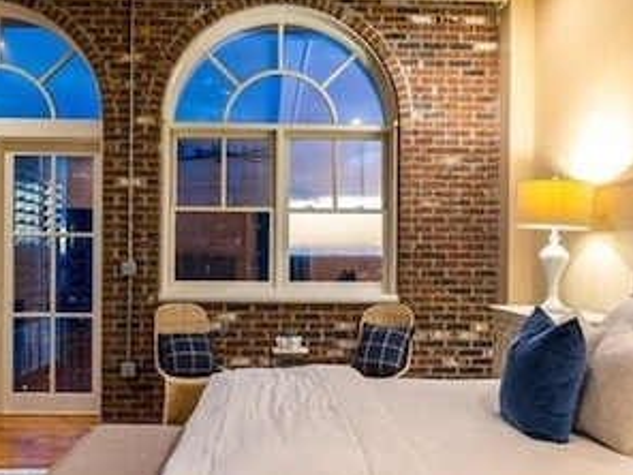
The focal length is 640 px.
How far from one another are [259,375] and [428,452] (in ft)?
3.11

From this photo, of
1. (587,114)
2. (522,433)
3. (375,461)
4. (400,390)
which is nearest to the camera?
(375,461)

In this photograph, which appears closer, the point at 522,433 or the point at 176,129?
the point at 522,433

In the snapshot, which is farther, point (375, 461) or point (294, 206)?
point (294, 206)

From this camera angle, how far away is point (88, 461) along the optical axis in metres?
2.22

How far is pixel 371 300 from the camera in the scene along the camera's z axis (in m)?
4.89

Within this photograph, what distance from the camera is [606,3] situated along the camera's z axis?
3905mm

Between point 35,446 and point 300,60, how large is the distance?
3.40m

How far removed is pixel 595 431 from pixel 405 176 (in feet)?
10.3

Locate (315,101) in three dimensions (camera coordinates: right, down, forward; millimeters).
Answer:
(-28, -1045, 5049)

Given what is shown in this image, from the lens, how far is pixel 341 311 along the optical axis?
4857 mm

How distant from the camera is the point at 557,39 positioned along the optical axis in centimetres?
453

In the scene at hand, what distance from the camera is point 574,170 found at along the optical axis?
4186mm

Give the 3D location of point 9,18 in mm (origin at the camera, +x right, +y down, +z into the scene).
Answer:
(-2352, -1666, 4783)

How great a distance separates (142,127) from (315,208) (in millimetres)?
1456

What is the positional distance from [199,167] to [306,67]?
1.14 m

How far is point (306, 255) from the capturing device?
5020mm

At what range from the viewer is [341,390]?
228cm

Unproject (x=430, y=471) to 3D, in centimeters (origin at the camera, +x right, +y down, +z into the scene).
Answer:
(29, 61, 165)

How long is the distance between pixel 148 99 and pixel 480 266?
280cm

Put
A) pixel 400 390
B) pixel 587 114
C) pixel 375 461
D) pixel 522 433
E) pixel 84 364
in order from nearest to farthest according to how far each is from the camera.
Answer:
1. pixel 375 461
2. pixel 522 433
3. pixel 400 390
4. pixel 587 114
5. pixel 84 364

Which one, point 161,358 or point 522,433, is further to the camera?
point 161,358

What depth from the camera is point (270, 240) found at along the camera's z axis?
16.3 feet
